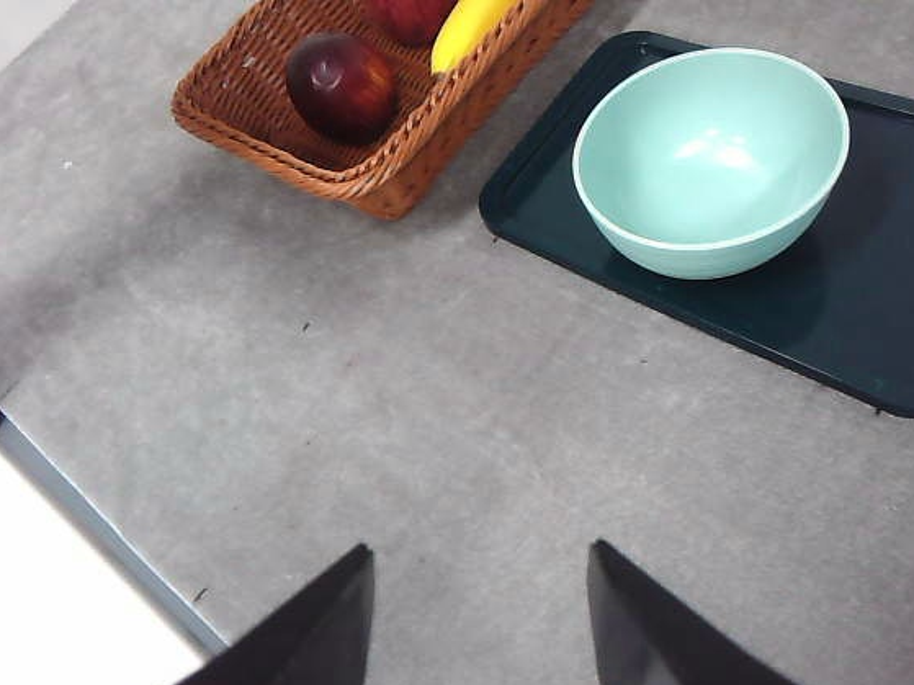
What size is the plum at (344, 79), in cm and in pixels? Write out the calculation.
True size ≈ 5.9 cm
Edge pixels: (313, 129), (367, 45)
Apparent size = √((367 - 313)² + (129 - 45)²) = 100 px
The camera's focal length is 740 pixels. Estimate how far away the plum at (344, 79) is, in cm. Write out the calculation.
Depth = focal length · true size / apparent size = 740 · 5.9 / 100 = 43.7 cm
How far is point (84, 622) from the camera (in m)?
0.383
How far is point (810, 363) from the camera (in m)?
0.332
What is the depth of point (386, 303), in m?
0.425
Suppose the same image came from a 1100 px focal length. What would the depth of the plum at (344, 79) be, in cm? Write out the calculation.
Depth = focal length · true size / apparent size = 1100 · 5.9 / 100 = 64.9 cm
